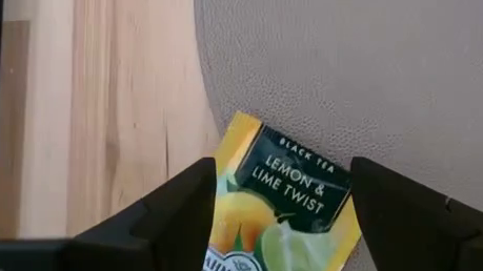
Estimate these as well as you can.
Please state the horizontal and vertical adjustment that aligns the gripper's axis with the yellow lemon-and-lime tea sachet located at (277, 223). Reply in plain English.
Answer: 0.2 centimeters left and 1.9 centimeters down, roughly.
Depth to the yellow lemon-and-lime tea sachet located at (277, 223), please. Reply in plain English.
Answer: Looks like 11.6 centimeters.
